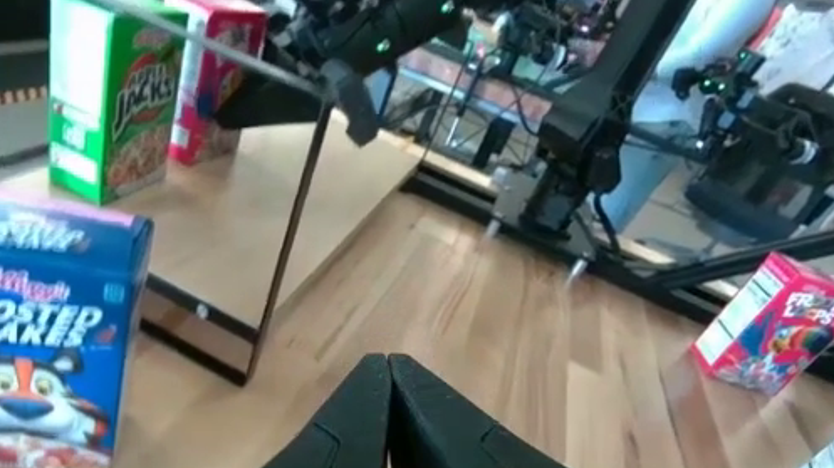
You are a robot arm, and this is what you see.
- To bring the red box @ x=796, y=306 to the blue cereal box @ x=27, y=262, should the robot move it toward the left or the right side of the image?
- left
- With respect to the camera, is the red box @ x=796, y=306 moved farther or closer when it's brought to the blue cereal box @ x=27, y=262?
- closer
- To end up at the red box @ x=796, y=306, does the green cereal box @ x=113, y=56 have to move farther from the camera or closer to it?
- farther
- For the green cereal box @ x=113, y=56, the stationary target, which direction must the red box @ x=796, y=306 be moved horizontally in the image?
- left
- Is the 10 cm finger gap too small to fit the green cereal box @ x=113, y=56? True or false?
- false
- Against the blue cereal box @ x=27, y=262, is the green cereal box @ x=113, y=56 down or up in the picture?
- up
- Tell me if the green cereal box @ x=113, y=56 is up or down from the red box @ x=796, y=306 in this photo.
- up
